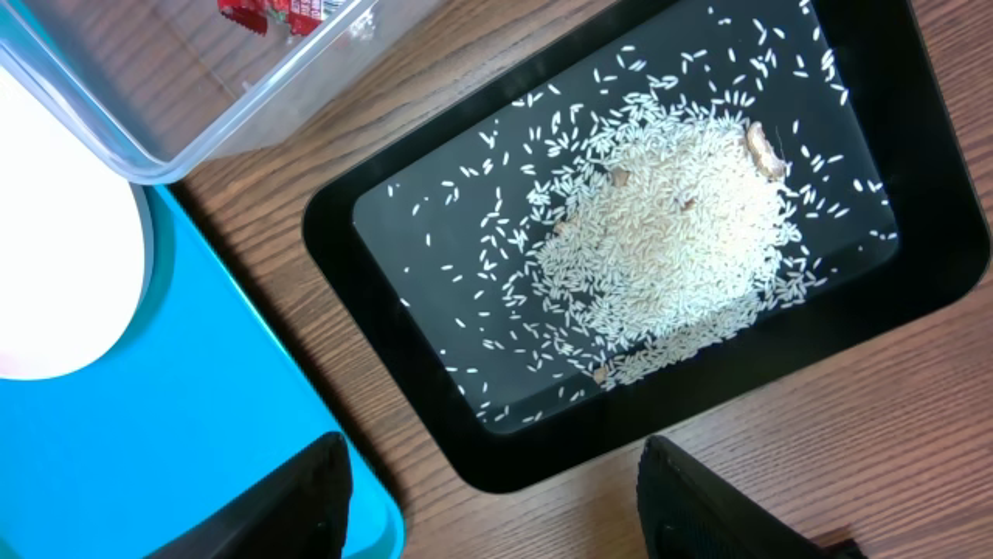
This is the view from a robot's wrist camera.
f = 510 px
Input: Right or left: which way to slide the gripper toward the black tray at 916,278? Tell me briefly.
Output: The lateral correction needed for the black tray at 916,278 is to the right.
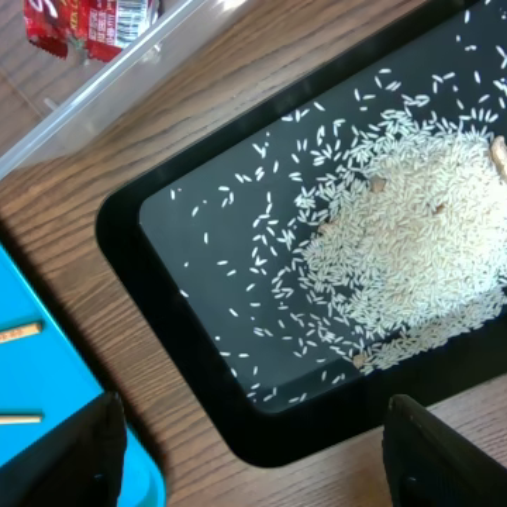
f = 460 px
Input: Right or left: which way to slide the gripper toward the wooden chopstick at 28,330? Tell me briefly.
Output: The lateral correction needed for the wooden chopstick at 28,330 is to the left.
